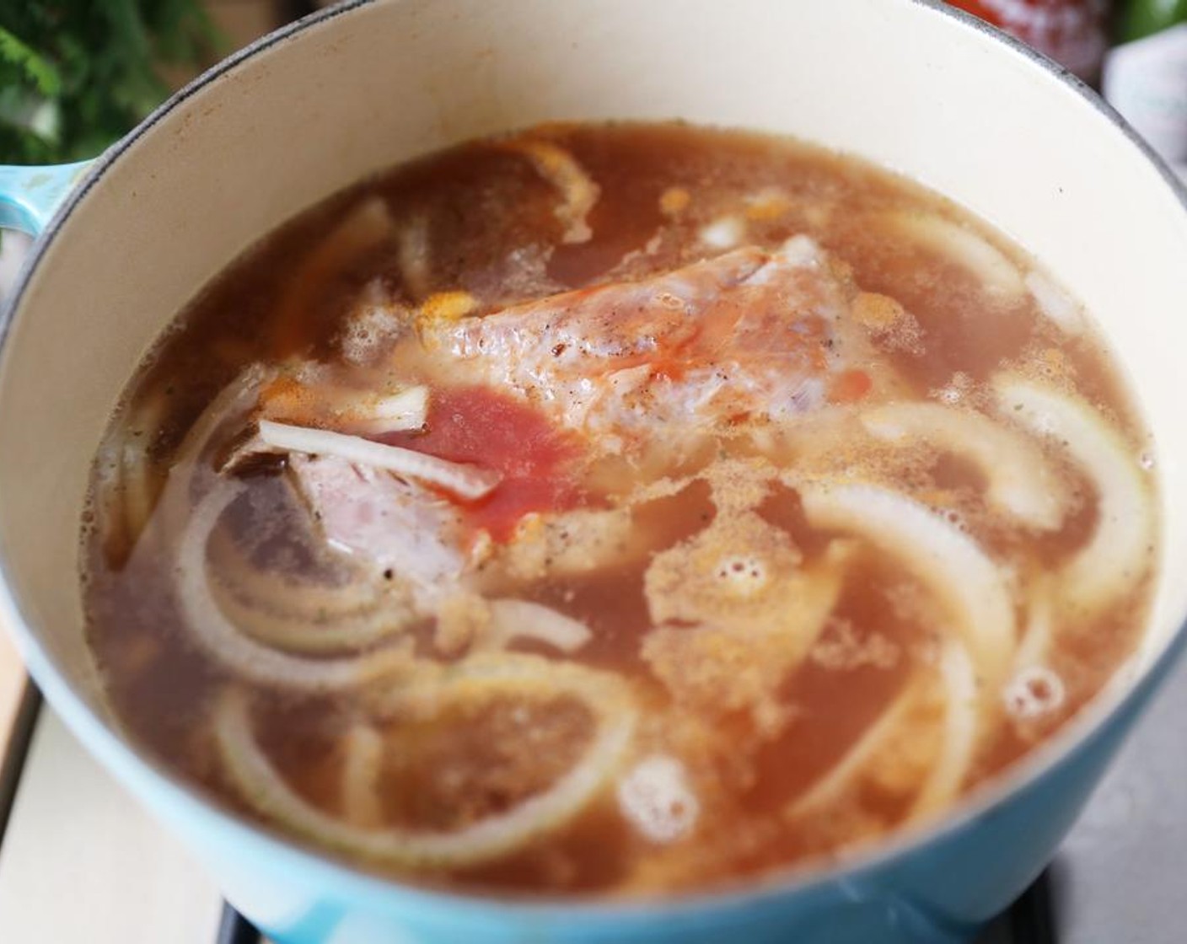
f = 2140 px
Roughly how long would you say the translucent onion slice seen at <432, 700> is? 7.3 centimeters
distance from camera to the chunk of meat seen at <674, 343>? 46.3 centimeters
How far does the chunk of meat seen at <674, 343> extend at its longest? 9.3 centimeters
